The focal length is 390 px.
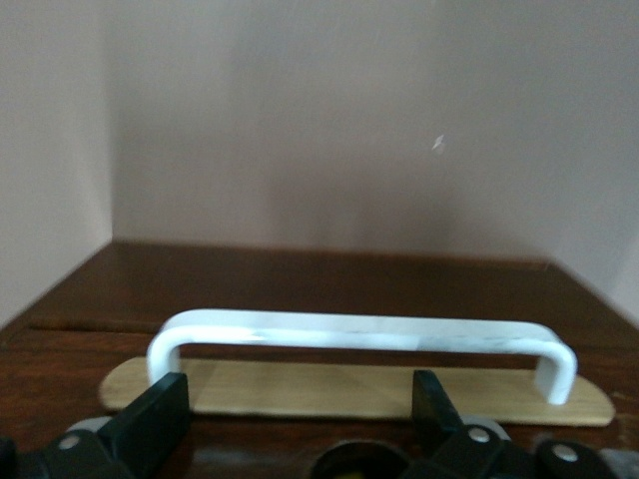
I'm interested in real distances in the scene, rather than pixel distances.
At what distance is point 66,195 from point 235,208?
0.399ft

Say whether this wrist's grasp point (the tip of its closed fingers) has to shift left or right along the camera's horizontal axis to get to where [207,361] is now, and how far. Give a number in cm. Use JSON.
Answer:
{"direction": "left", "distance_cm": 4.0}

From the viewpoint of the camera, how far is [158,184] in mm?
276

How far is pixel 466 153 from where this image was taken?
271 millimetres

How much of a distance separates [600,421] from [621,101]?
0.219 m

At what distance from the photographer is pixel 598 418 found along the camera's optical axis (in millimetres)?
152

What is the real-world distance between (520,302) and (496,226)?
72mm

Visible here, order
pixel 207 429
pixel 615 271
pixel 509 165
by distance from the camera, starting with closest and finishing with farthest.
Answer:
pixel 207 429, pixel 509 165, pixel 615 271

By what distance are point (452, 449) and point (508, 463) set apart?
0.051 feet

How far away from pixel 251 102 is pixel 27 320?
0.585ft

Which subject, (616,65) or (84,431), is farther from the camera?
(616,65)

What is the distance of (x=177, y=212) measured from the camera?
0.933ft

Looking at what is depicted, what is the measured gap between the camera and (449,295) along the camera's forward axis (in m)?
0.247

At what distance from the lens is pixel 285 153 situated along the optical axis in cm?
26.9

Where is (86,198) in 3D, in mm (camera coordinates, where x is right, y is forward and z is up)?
(-172, 279, 33)

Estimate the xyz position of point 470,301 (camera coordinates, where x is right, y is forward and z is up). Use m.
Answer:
(0.092, 0.240, -0.036)

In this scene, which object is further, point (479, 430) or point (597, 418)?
point (597, 418)

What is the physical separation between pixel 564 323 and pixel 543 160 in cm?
11.9

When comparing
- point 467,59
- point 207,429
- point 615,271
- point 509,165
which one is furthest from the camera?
point 615,271

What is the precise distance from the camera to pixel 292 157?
0.270m

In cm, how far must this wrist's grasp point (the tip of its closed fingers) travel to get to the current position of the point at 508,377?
9.2

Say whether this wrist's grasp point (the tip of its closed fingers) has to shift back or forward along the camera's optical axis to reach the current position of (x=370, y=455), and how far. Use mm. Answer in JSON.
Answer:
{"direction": "back", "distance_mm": 26}

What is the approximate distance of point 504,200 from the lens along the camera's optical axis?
0.286 meters

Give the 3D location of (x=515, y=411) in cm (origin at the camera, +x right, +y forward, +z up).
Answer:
(7.6, 15.2, -6.6)

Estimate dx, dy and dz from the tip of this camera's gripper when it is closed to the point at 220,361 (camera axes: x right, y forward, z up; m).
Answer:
(-0.035, 0.006, 0.010)

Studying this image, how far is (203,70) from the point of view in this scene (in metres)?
0.247

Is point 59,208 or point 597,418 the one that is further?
point 59,208
